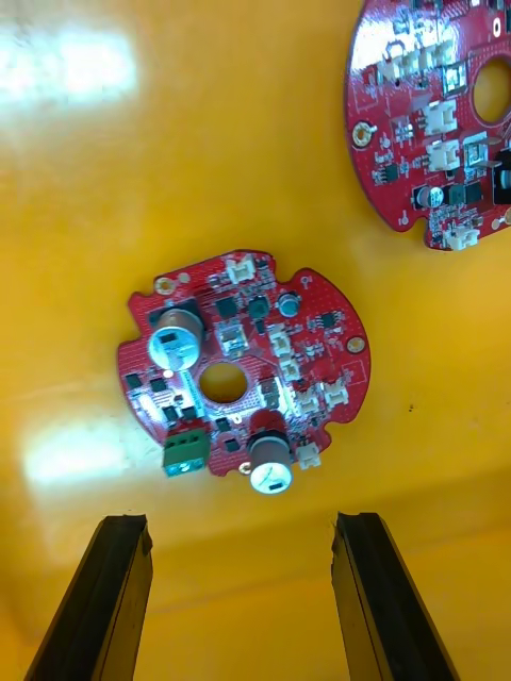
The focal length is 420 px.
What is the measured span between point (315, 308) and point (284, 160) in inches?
1.94

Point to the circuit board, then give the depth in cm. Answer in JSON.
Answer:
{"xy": [243, 367], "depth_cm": 15.2}

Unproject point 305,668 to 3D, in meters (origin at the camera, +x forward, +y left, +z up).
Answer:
(0.189, -0.027, -0.155)

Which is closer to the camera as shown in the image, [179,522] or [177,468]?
[177,468]

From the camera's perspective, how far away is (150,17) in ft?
0.375

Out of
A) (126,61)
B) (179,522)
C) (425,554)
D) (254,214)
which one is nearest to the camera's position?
(126,61)

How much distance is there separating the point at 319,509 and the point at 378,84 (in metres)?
0.176

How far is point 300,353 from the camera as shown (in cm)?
15.0

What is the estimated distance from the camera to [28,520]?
176mm

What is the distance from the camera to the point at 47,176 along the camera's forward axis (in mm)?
125

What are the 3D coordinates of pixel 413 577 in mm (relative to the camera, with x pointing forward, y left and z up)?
(213, -87, -128)

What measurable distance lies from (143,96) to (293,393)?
11.0 centimetres

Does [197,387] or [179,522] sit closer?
[197,387]

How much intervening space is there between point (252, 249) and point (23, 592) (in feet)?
0.619

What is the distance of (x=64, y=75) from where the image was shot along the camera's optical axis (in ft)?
0.381

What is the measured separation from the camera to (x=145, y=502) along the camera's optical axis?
181 mm

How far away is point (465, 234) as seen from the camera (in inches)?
5.32

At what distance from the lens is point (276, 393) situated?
155 mm
